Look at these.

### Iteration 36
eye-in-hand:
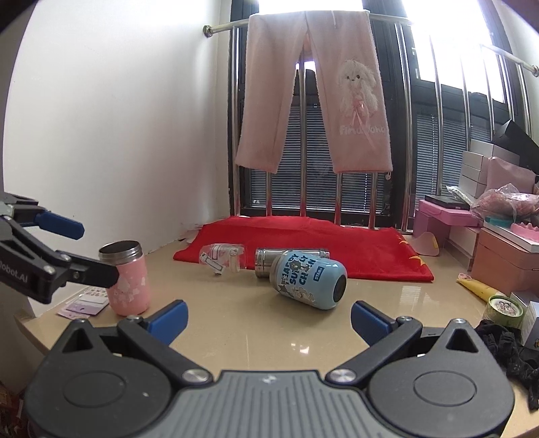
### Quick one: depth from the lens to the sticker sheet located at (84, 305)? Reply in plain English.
Maybe 37 cm.


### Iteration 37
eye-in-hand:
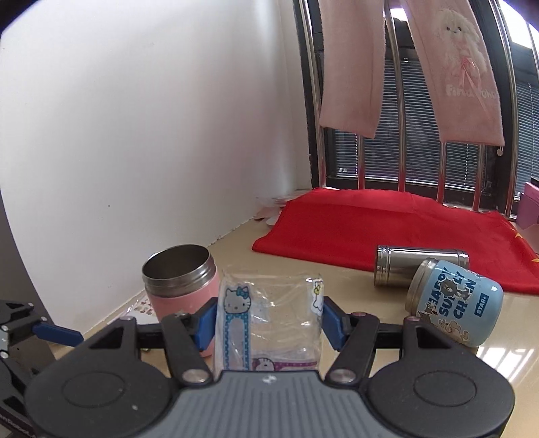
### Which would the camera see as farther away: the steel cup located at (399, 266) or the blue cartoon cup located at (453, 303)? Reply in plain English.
The steel cup lies farther out.

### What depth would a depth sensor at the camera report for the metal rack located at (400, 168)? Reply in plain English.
66 cm or so.

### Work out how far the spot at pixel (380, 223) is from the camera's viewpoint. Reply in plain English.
Roughly 50 cm from the viewpoint.

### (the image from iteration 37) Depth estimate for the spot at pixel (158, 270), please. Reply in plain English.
Around 25 cm.

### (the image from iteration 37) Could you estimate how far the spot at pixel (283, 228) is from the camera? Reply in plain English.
About 56 cm.


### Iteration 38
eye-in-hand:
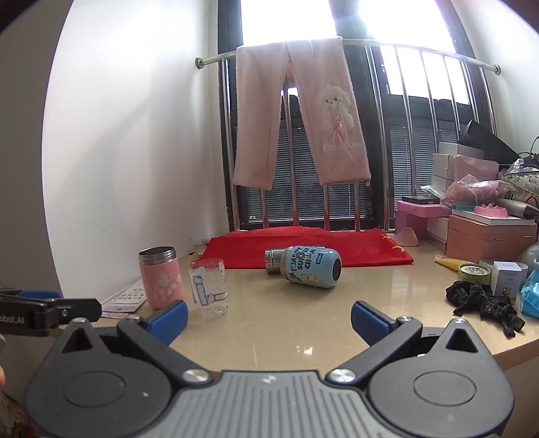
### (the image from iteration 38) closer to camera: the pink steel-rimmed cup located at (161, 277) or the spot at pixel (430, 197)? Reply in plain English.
Closer: the pink steel-rimmed cup located at (161, 277)

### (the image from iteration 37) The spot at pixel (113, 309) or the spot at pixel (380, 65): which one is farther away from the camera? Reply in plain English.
the spot at pixel (380, 65)

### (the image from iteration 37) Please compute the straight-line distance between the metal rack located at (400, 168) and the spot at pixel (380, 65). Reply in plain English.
They're about 31 cm apart.

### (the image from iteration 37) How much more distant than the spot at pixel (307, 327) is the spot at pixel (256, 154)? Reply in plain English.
About 57 cm.

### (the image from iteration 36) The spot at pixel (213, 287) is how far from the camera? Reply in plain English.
I'd estimate 48 cm.

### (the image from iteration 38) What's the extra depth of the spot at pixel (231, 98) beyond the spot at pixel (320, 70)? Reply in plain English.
About 18 cm further away.

